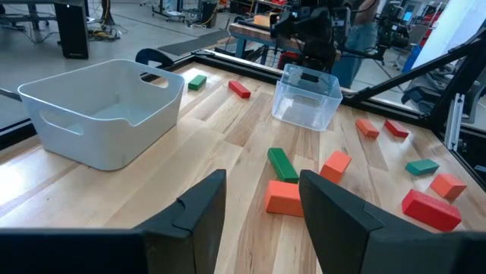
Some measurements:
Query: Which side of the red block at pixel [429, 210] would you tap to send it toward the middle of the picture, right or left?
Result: Right.
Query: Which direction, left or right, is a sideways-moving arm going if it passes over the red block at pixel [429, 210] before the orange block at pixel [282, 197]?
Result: Left.
